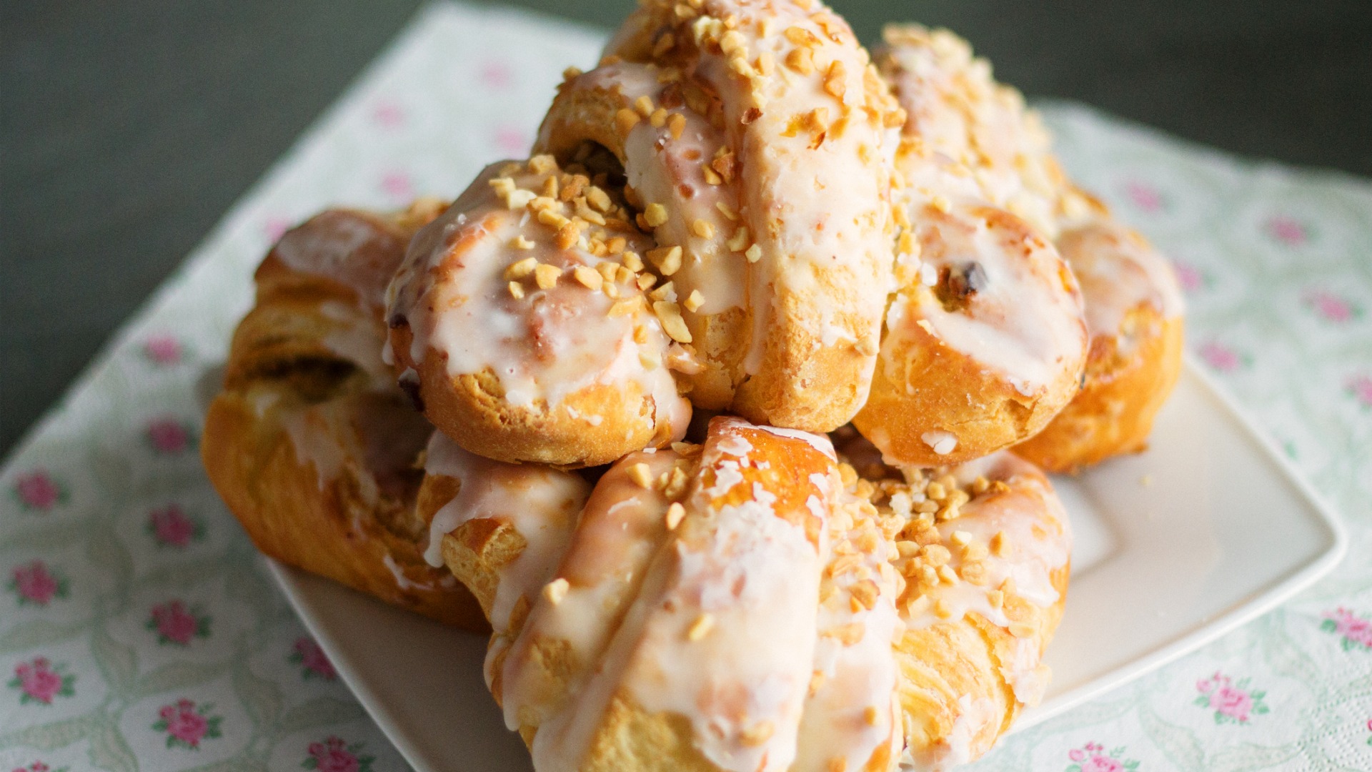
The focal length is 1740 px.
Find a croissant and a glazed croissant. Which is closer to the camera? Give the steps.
Croissant: pixel (764, 609), depth ≈ 32.6 cm
Glazed croissant: pixel (328, 417), depth ≈ 40.2 cm
Compare the depths: 32.6 < 40.2
Answer: croissant
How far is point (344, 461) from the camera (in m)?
0.397
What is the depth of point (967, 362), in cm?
36.4
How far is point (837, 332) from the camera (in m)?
0.348
